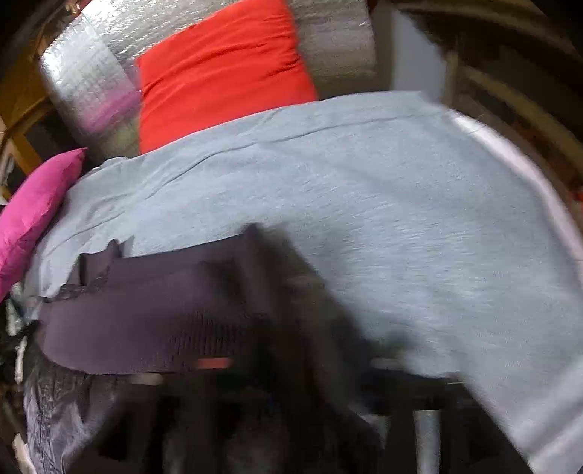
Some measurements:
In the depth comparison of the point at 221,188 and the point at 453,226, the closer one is the point at 453,226.
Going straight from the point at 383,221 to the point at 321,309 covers 8.2 cm.
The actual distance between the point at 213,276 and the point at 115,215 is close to 28.3 cm.
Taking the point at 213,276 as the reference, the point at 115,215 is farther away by 15.0 cm.
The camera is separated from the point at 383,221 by 16.3 cm.
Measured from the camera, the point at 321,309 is 12.8 cm away.
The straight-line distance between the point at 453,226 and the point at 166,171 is 35.6 cm.
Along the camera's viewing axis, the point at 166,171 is 29.9 cm out.
